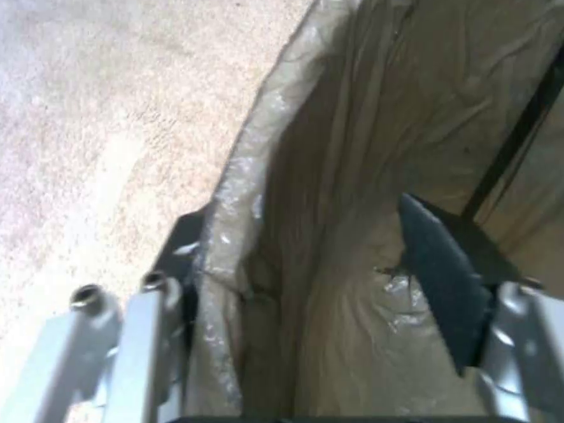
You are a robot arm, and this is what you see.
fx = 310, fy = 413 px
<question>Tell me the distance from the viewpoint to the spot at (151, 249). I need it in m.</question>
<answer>About 0.314 m.</answer>
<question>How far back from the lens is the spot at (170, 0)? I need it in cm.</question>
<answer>About 42.0 cm.</answer>
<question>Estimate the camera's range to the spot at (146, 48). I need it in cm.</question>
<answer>About 39.5 cm.</answer>
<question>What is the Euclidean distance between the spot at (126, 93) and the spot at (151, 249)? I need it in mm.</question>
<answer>About 159 mm.</answer>
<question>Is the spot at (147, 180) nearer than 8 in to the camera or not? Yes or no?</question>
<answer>No.</answer>
